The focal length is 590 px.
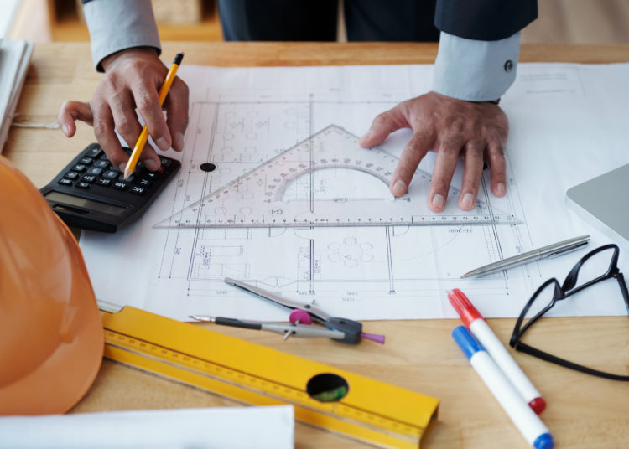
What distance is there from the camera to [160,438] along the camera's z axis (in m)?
0.53

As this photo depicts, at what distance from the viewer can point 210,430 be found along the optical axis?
539mm

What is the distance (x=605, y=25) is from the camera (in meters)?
2.26

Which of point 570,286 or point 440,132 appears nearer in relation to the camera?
point 570,286

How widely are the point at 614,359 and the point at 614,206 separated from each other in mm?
257

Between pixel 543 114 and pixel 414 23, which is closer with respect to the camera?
pixel 543 114

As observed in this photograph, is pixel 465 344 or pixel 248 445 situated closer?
pixel 248 445

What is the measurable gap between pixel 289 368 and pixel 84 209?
378 mm

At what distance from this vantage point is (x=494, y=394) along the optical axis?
23.9 inches

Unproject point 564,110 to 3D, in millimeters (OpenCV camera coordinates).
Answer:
(430, -195, 1015)

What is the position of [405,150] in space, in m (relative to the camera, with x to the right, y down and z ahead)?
(0.14, -0.11, 0.91)

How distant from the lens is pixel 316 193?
864 millimetres

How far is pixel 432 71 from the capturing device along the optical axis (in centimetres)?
110

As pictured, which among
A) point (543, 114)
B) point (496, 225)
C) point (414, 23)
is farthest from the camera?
point (414, 23)

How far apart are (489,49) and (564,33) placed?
152cm

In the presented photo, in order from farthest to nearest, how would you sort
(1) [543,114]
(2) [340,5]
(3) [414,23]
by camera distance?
(2) [340,5]
(3) [414,23]
(1) [543,114]

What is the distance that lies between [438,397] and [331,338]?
13 cm

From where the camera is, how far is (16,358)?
552 millimetres

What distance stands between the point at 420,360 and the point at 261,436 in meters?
0.20

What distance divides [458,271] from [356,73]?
505mm

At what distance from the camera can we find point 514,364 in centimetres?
62

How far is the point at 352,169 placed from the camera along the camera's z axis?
0.91 m

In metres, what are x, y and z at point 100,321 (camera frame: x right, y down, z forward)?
(-0.24, 0.11, 0.65)
